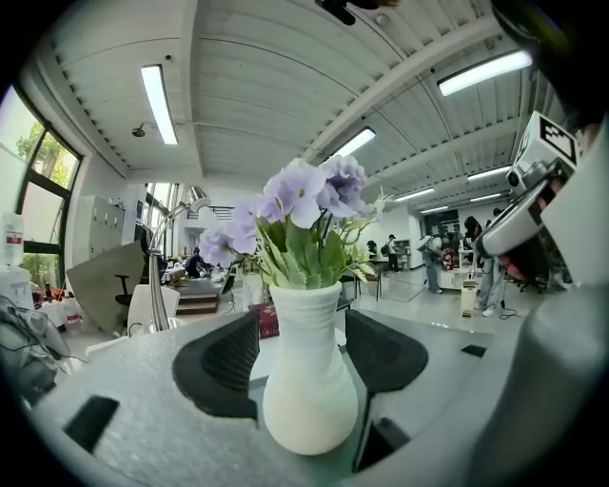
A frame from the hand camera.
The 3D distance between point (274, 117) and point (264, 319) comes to 237.8cm.
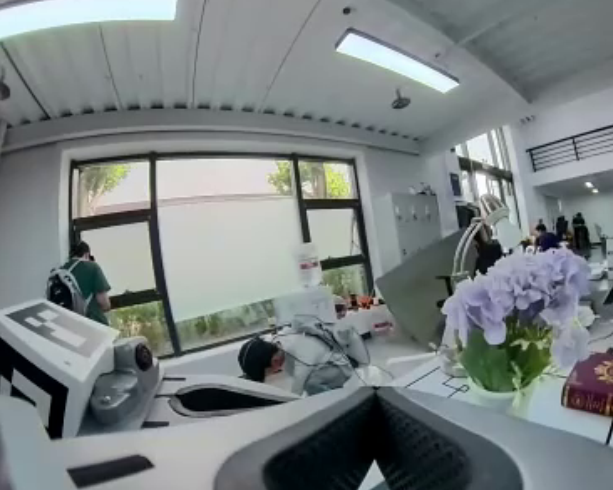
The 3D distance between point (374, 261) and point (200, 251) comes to 224.6cm.
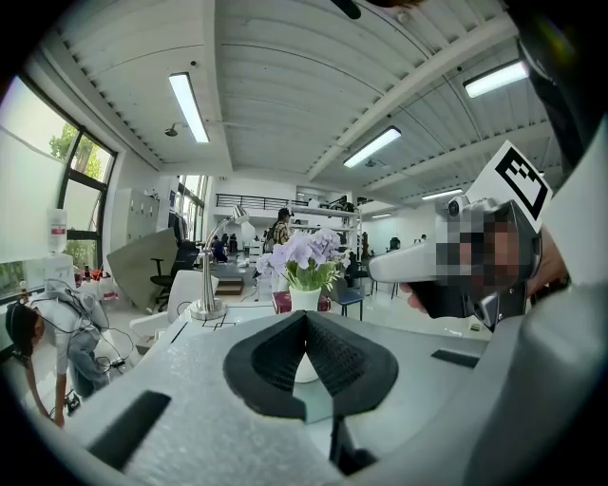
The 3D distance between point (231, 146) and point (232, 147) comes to 5.6cm.
